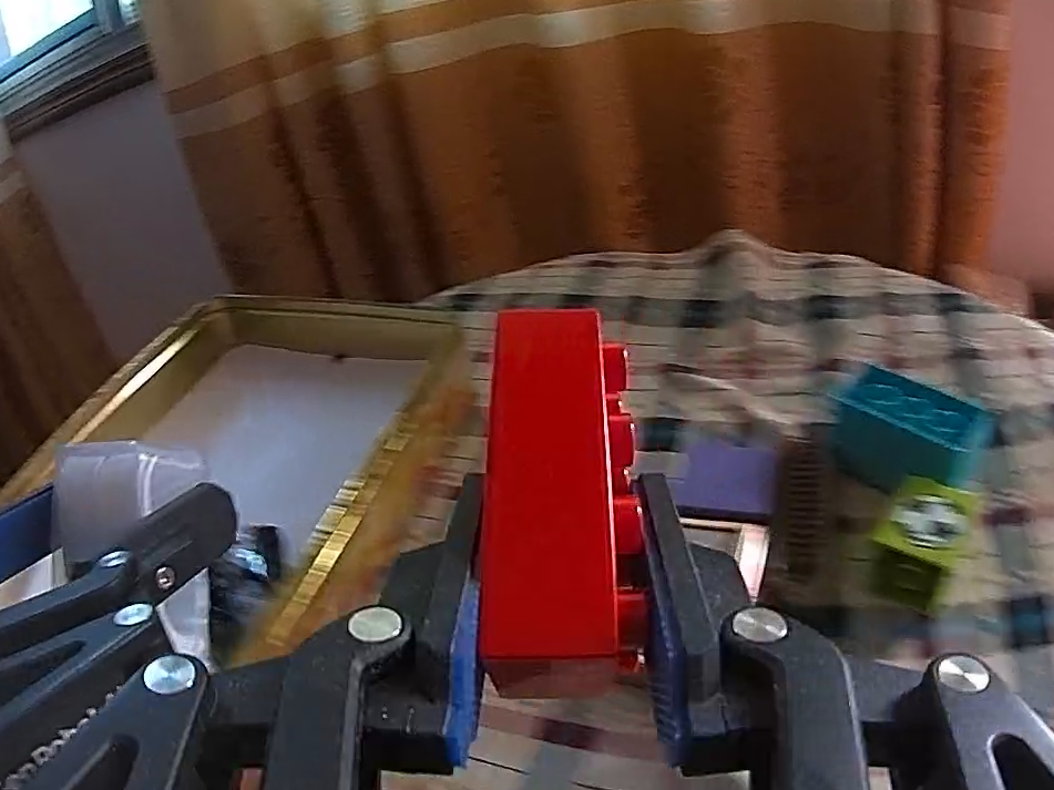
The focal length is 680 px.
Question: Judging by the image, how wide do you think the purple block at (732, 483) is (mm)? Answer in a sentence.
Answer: I'd put it at 40 millimetres.

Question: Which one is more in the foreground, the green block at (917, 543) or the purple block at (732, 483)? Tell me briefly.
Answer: The green block, I think.

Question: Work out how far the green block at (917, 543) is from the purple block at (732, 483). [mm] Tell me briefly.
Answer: About 84 millimetres, straight-line.

